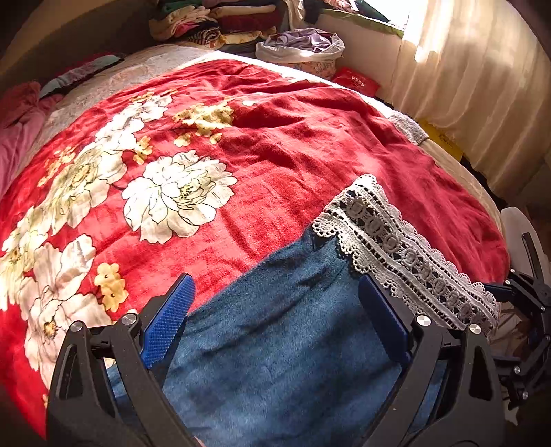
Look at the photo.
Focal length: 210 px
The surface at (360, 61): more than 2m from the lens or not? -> nope
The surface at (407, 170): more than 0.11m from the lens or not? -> yep
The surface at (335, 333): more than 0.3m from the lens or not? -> nope
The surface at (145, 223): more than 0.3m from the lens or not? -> nope
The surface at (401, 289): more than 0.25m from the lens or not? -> nope
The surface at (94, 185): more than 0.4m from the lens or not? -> nope
